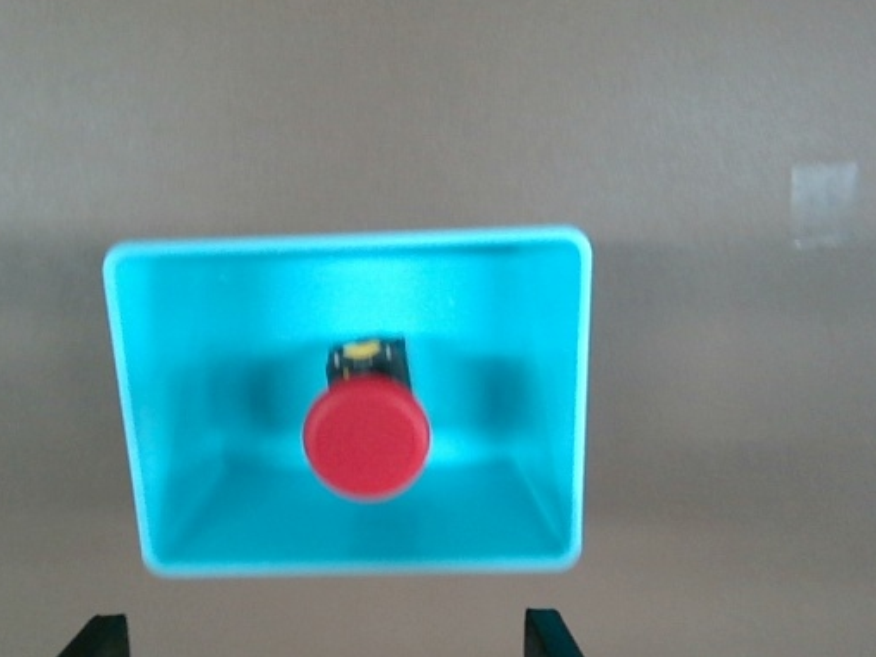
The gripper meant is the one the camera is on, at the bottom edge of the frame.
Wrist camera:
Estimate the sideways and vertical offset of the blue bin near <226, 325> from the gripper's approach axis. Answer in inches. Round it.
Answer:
2 in left, 3 in up
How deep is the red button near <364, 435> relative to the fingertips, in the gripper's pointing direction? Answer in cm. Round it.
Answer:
approx. 4 cm
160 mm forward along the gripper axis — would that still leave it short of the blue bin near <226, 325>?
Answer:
no
